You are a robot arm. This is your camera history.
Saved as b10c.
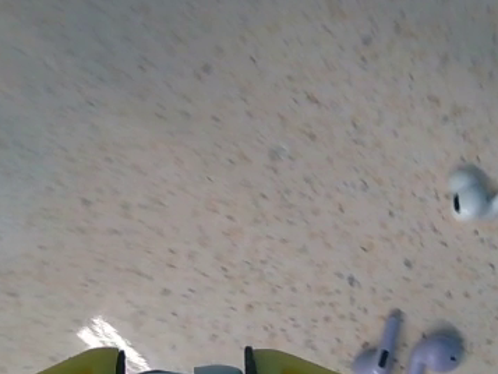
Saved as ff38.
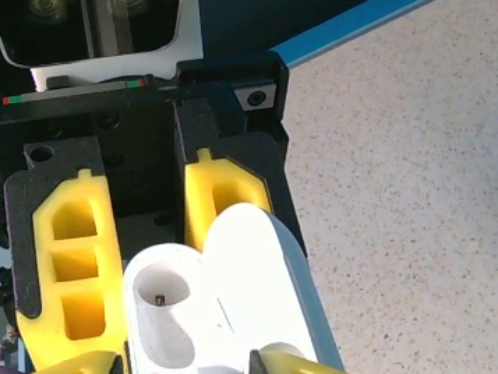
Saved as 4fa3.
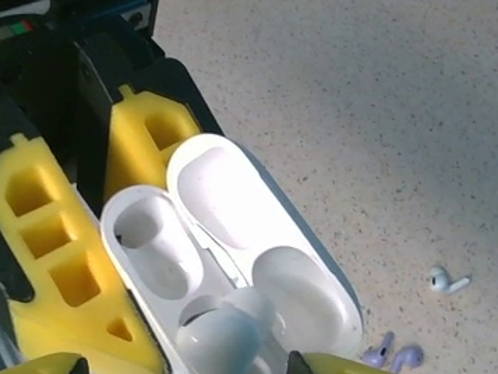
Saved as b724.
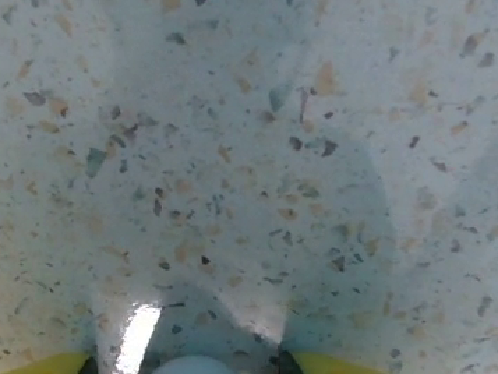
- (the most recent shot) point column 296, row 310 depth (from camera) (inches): 3.5
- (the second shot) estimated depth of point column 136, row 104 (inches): 6.0
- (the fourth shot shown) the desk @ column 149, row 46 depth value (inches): 2.9
